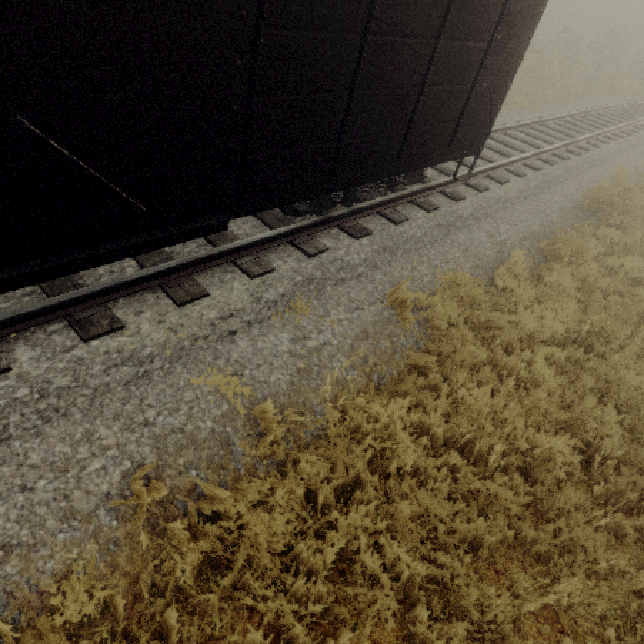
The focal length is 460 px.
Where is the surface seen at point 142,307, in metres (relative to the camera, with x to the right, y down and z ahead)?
(-1.97, -0.16, 4.90)

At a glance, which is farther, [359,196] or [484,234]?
[484,234]

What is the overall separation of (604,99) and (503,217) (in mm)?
21835

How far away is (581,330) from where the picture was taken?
7174 millimetres

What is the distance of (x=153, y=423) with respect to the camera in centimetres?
405

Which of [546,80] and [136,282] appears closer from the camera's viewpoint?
[136,282]

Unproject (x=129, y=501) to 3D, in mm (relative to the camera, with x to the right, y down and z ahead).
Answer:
(-1500, 1387, 3539)

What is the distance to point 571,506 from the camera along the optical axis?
4599mm

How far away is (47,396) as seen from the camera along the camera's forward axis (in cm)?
391

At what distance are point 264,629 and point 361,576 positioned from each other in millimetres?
918

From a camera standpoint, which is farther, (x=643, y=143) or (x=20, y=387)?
(x=643, y=143)

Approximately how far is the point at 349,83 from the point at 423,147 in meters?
2.17

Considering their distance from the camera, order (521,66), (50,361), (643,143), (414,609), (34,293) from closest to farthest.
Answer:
1. (414,609)
2. (50,361)
3. (34,293)
4. (643,143)
5. (521,66)

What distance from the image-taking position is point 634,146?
1693 centimetres

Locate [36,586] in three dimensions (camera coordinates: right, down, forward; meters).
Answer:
(-1.95, 1.80, 3.12)

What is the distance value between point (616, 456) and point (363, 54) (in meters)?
5.17

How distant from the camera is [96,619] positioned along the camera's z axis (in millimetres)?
3268

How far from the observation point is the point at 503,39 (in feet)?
20.3

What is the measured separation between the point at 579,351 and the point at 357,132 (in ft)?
15.2

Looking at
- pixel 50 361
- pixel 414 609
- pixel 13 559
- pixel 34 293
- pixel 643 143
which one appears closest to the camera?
pixel 13 559

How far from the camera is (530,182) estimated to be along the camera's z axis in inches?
433

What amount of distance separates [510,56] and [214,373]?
6167mm

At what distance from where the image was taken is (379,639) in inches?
146
